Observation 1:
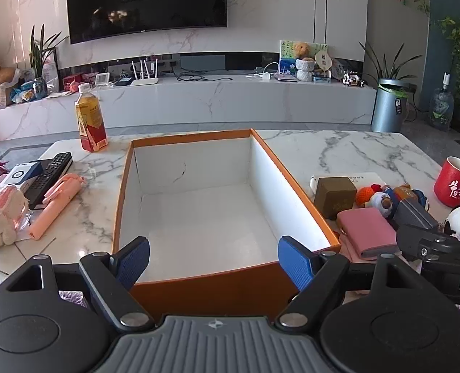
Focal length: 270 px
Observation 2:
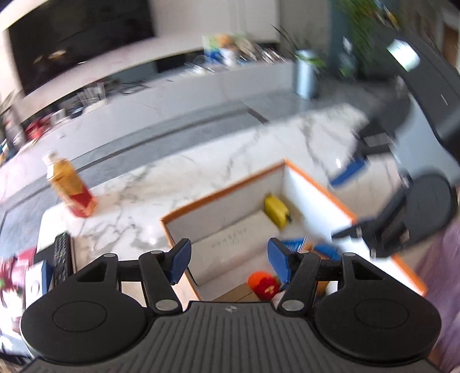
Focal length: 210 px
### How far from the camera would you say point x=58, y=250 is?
34.4 centimeters

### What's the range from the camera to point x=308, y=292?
6.6 centimeters

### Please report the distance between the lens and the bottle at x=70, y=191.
38.6 centimeters

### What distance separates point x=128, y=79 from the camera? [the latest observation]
151.9 centimeters

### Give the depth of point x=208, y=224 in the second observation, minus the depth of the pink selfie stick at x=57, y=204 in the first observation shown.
-9.1 centimeters

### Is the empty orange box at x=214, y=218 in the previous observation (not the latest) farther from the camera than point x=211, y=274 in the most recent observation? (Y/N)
Y

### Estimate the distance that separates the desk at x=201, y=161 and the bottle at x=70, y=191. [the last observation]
33.9 centimeters

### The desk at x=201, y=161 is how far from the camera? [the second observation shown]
54.8 centimeters

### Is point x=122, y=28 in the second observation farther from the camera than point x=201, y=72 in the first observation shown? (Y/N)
N

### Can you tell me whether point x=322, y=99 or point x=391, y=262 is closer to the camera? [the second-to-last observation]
point x=391, y=262

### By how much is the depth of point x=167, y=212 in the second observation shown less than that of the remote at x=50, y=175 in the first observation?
6.6 centimeters

